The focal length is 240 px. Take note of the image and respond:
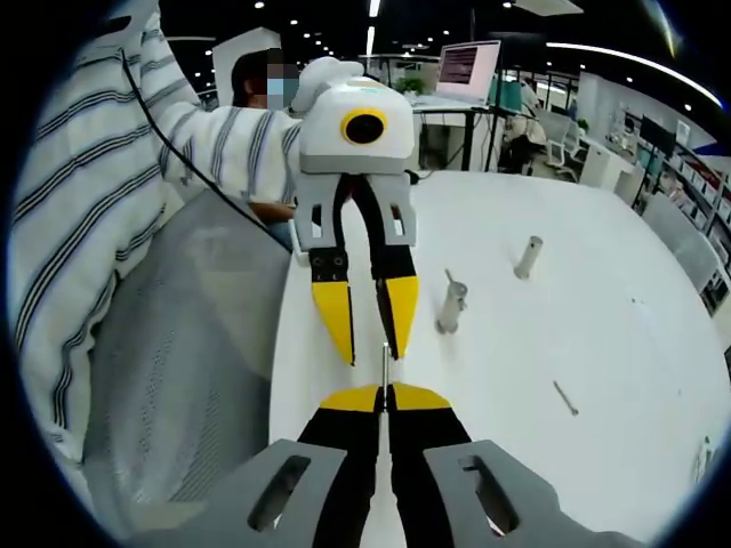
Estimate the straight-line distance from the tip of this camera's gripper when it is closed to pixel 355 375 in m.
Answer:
0.109

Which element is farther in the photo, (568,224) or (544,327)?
(568,224)

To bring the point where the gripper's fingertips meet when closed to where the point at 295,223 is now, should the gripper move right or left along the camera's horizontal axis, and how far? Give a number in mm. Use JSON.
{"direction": "left", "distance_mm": 56}

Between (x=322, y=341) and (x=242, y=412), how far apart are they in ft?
0.397

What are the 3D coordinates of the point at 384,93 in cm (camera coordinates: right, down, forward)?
(0.3, -10.4, 10.7)

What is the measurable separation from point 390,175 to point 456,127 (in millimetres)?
2163

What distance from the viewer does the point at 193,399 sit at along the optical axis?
0.152m

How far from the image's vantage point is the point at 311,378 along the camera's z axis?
0.223m

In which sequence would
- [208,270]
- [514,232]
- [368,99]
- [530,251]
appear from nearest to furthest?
[368,99] < [208,270] < [530,251] < [514,232]

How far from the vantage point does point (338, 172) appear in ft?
0.507

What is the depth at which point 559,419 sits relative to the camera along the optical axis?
16.6 cm

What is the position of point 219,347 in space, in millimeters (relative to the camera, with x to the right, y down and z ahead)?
(-162, 71, 199)

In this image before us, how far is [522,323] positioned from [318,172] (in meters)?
0.272

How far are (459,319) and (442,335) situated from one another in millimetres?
31

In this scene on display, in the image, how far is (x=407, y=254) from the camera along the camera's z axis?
0.149 metres

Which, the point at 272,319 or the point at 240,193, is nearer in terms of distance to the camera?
the point at 240,193

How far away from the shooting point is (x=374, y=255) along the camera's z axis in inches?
6.06

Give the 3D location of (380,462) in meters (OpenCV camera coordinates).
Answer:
(0.002, 0.160, 0.164)

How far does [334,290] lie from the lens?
0.130 meters

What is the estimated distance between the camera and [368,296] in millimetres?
296

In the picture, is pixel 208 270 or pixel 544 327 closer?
pixel 208 270

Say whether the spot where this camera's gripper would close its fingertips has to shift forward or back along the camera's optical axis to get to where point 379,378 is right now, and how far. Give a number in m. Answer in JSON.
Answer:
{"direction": "forward", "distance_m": 0.097}

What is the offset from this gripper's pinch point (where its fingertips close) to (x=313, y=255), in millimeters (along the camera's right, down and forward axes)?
(-42, -75, 10)

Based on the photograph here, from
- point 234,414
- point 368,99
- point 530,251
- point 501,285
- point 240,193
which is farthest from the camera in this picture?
point 501,285

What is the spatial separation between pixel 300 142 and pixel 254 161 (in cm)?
11.3

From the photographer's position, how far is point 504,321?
259 mm

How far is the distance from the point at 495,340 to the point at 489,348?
0.044ft
